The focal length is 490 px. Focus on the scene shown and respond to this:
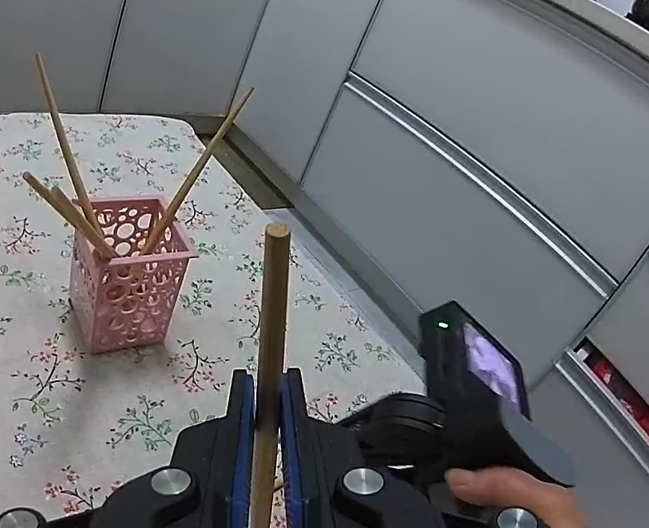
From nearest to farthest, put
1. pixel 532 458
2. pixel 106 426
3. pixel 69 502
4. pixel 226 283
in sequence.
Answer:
1. pixel 532 458
2. pixel 69 502
3. pixel 106 426
4. pixel 226 283

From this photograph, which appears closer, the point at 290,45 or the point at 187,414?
the point at 187,414

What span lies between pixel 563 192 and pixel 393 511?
2.663 ft

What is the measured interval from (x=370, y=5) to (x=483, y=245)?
1.866 feet

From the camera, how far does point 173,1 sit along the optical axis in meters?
1.041

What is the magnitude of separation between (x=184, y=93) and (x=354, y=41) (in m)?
0.508

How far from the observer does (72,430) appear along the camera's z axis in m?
0.289

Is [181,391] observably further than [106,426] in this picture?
Yes

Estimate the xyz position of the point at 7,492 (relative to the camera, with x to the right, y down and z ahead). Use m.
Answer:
(-0.191, 0.143, 0.233)

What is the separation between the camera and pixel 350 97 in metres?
1.059

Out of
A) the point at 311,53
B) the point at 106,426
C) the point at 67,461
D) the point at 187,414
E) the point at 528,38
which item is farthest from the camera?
the point at 311,53

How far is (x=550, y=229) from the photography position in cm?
78.4

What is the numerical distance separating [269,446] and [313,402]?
1.004ft

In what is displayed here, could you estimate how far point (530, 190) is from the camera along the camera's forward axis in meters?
0.800

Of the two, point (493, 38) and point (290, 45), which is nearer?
point (493, 38)

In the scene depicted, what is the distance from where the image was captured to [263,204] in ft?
4.107

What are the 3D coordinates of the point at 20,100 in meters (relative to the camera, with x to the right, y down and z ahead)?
(-0.708, -0.394, 0.956)

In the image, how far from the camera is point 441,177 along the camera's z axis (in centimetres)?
92.9

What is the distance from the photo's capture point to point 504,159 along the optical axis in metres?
0.826

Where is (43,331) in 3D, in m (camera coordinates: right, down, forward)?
(-0.219, 0.053, 0.339)

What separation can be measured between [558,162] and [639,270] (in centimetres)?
22.3

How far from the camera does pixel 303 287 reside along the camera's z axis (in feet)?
1.705

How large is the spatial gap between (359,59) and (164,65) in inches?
20.11
